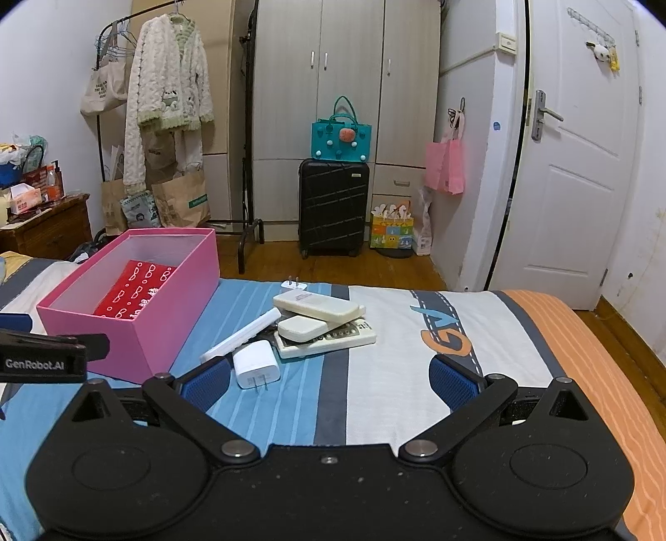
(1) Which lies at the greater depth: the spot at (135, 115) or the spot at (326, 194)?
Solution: the spot at (326, 194)
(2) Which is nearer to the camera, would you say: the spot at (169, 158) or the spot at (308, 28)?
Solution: the spot at (308, 28)
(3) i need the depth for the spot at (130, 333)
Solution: 29.5 cm
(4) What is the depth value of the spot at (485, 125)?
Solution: 106.7 cm
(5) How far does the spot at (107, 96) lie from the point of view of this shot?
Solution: 112.6 cm
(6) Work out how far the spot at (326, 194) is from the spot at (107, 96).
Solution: 140.8 cm
